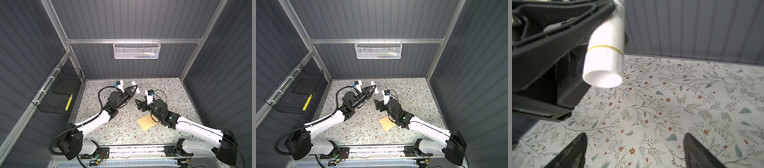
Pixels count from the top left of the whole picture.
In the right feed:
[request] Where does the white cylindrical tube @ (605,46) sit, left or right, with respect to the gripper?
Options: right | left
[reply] left
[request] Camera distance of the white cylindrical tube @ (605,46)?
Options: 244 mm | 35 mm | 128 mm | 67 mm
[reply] 67 mm
